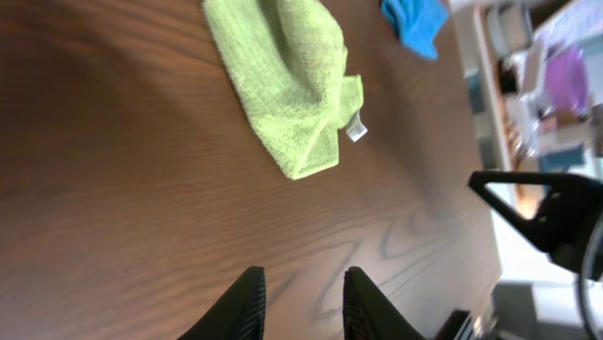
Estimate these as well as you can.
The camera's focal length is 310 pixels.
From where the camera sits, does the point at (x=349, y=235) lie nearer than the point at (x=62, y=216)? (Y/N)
N.
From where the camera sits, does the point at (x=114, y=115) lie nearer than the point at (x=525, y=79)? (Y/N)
Y.
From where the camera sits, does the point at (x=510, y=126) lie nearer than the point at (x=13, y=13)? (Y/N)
N.
